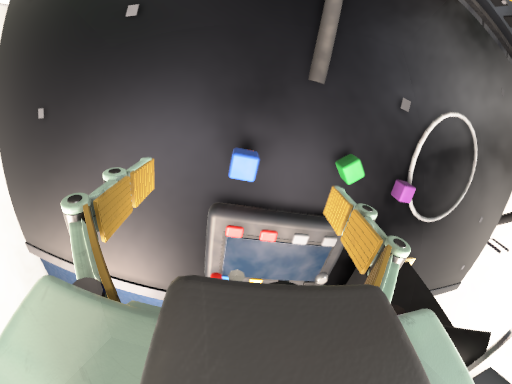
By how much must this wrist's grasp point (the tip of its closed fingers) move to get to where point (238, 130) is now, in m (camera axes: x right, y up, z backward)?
(-0.017, 0.101, -0.155)

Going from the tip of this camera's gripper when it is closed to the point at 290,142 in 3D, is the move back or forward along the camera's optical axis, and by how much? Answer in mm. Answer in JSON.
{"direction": "forward", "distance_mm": 168}

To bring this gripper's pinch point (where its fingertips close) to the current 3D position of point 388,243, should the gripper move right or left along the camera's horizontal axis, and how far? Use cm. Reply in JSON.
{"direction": "right", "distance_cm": 10.2}

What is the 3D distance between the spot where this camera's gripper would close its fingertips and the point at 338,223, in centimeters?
9.7

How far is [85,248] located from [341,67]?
414 mm

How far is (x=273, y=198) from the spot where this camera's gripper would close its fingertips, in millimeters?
221

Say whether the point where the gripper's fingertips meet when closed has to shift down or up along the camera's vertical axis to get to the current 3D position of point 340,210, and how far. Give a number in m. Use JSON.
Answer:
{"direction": "down", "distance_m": 0.022}

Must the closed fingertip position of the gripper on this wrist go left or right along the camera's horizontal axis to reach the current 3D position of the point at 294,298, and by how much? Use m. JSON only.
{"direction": "right", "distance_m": 0.017}

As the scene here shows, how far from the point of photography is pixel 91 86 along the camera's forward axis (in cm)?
29.8

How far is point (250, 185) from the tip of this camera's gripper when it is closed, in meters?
0.20

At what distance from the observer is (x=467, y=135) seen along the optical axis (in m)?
0.36

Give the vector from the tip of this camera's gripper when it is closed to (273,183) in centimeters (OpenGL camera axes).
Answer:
(4.6, 1.1, -20.1)

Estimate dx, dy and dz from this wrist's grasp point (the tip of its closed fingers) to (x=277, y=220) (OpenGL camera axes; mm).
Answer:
(53, -58, -190)

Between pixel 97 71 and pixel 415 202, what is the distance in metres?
0.78

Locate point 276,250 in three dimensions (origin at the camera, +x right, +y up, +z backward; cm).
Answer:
(4.1, -11.6, -41.5)

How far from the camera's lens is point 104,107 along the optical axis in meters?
0.32

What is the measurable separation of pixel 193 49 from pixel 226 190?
0.27 m

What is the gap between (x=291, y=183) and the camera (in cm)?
40.7

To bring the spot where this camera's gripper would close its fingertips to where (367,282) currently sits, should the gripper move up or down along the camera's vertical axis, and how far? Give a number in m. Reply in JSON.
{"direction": "down", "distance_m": 0.061}

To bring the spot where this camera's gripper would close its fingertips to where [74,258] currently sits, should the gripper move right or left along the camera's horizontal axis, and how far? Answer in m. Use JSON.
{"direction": "left", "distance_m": 0.074}
